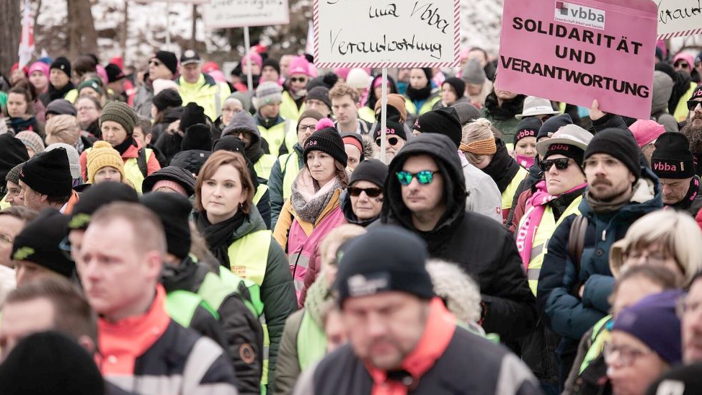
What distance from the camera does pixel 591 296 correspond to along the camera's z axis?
9.99m

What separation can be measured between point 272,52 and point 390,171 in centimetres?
4980

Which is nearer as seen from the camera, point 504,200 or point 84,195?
point 84,195

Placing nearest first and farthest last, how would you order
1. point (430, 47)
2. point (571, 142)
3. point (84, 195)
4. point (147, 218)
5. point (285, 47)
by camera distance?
point (147, 218) < point (84, 195) < point (571, 142) < point (430, 47) < point (285, 47)

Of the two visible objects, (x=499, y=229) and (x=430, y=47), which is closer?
(x=499, y=229)

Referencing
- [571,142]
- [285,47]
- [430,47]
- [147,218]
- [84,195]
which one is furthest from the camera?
[285,47]

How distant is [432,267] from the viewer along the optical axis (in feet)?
26.8

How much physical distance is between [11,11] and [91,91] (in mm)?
11728

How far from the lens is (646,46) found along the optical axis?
14267mm

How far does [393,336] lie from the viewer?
6.07 metres

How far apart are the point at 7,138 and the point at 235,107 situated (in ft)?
19.5

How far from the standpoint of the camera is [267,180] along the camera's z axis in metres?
18.9

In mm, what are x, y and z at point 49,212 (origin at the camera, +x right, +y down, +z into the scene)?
(-1462, 72, 9849)

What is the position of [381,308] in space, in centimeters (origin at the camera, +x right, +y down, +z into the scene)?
(9, 33, 605)

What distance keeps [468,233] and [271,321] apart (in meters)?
1.81

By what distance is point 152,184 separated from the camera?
46.3 feet

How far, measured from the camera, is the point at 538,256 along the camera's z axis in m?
12.7

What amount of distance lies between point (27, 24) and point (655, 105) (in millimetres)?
16410

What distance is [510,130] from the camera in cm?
2202

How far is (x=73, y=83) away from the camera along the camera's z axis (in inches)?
1293

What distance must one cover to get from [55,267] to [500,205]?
5122 millimetres

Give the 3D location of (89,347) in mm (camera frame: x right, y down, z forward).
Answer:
(-876, 500, 6798)
